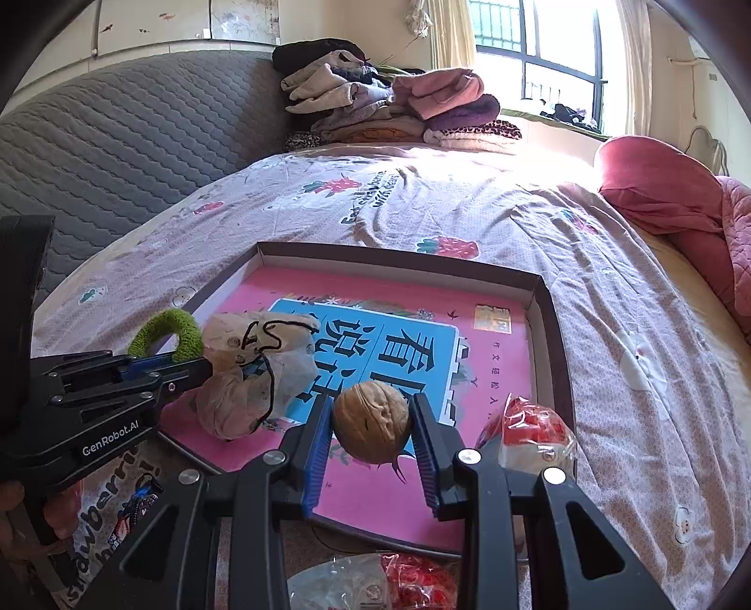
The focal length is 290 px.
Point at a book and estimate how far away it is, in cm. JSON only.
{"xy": [376, 357], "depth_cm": 20.5}
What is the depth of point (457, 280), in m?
0.253
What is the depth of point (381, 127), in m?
0.944
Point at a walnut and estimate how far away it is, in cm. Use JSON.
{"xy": [371, 423], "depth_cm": 9.8}
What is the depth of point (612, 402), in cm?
15.6
